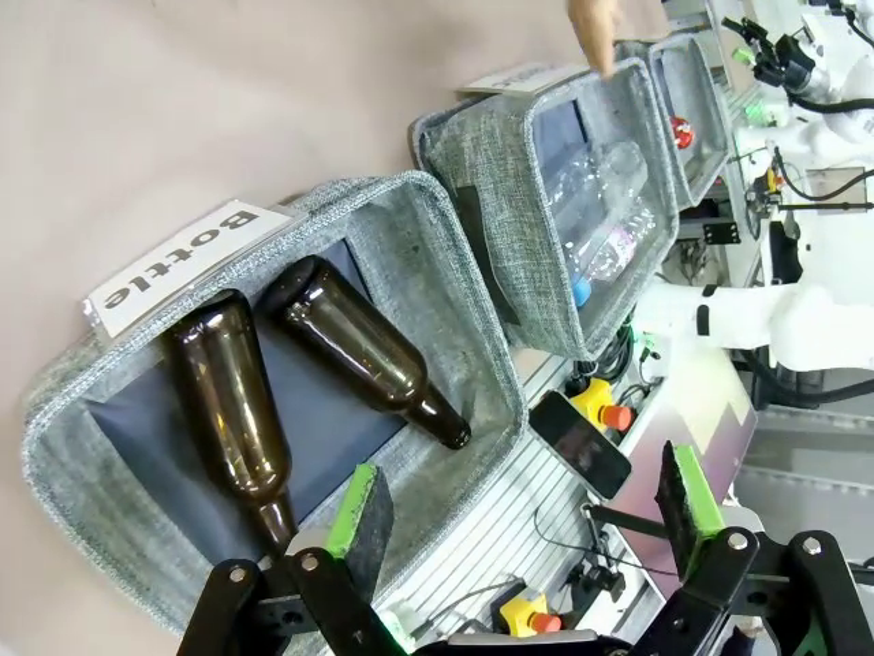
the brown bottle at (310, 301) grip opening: 1.9in
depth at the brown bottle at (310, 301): 11.4in
